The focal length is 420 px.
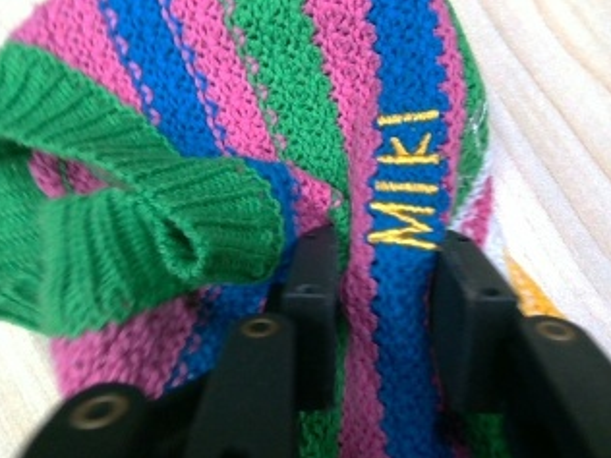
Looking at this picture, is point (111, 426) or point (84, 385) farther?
point (84, 385)

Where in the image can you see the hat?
[250, 143]

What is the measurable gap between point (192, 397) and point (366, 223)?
0.047 m

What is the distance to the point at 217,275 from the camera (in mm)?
90

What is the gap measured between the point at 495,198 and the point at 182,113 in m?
0.081

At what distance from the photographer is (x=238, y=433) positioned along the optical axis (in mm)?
48

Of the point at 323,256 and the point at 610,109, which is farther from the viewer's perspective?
the point at 610,109

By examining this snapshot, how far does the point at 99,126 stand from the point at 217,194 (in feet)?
0.102

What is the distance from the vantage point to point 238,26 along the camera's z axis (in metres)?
0.095

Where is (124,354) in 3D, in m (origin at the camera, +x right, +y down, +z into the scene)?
(-0.037, 0.026, 0.089)

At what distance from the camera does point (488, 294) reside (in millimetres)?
69

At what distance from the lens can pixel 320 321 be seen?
7.1 centimetres

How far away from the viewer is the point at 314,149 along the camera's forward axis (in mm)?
98

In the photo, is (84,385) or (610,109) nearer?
(84,385)

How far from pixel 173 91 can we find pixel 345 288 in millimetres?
59

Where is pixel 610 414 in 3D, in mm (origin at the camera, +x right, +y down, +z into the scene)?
(36, 22, 46)

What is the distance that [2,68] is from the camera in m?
0.097

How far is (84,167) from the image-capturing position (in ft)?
0.324
